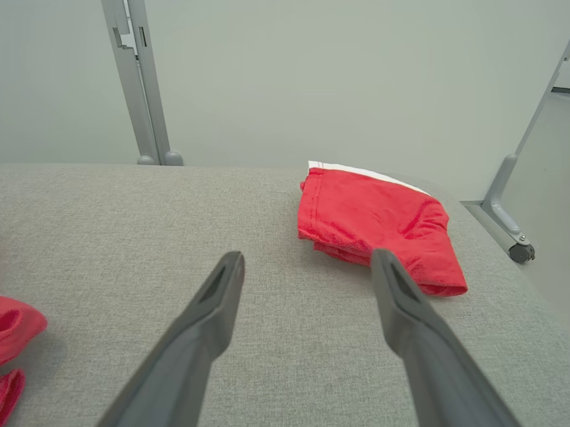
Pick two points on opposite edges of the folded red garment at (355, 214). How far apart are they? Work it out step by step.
True span ~ 15.3 cm
Endpoints: (300, 192), (454, 253)
Apparent span = sqrt((454 - 300)**2 + (253 - 192)**2) = 166 px
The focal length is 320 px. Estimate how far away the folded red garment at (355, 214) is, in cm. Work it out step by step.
Depth = focal length * true span / apparent span = 320 * 15.3 / 166 = 29.5 cm
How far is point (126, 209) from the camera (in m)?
0.351
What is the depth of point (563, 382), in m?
0.234
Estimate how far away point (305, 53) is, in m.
0.659
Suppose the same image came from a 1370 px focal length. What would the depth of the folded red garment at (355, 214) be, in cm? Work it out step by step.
Depth = focal length * true span / apparent span = 1370 * 15.3 / 166 = 126.3 cm
